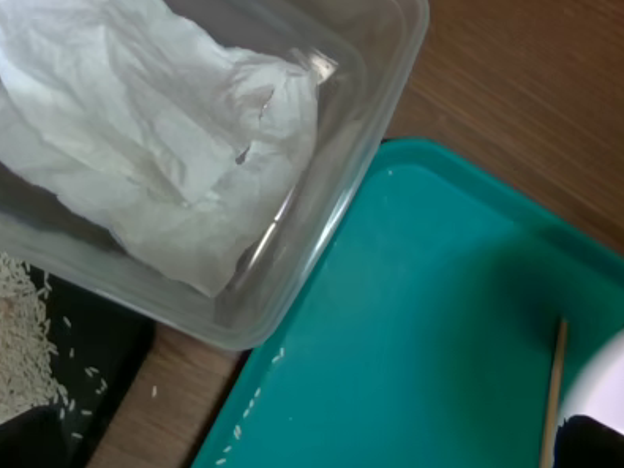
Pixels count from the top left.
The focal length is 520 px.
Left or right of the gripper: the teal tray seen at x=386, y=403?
Right, no doubt.
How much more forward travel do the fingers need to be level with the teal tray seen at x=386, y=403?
About 19.5 centimeters, forward only.
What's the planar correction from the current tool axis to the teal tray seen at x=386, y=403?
Shift 4.9 centimeters to the right and 16.9 centimeters down.
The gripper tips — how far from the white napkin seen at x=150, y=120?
The white napkin seen at x=150, y=120 is 19.9 centimeters away.
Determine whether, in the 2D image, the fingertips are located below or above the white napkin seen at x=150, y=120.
In the 2D image, the fingertips are below the white napkin seen at x=150, y=120.
